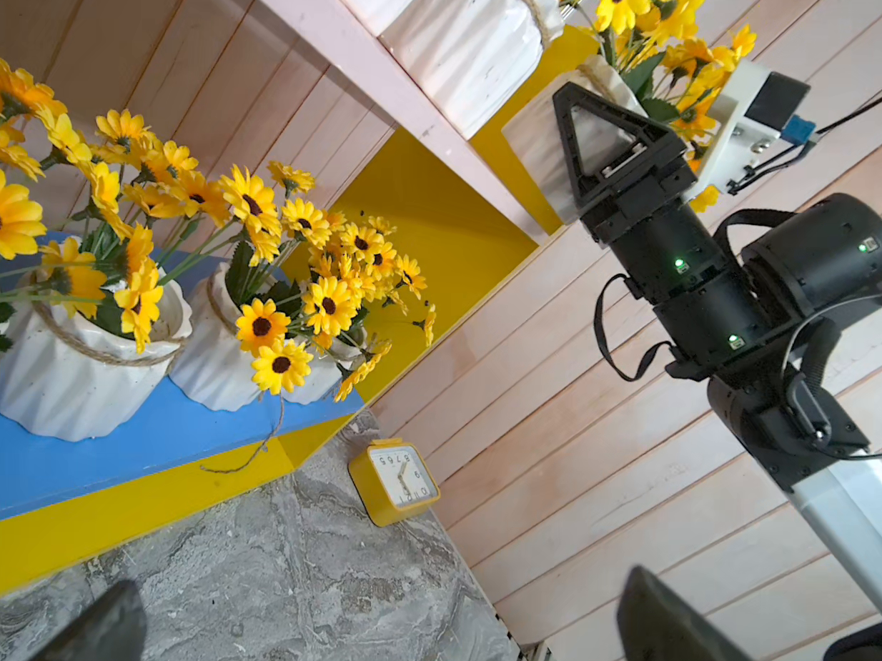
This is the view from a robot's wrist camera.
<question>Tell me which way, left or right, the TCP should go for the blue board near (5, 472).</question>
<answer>left</answer>
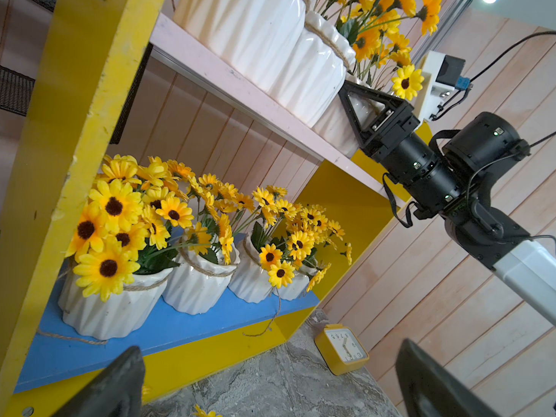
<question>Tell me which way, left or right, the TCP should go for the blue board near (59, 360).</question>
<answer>left</answer>
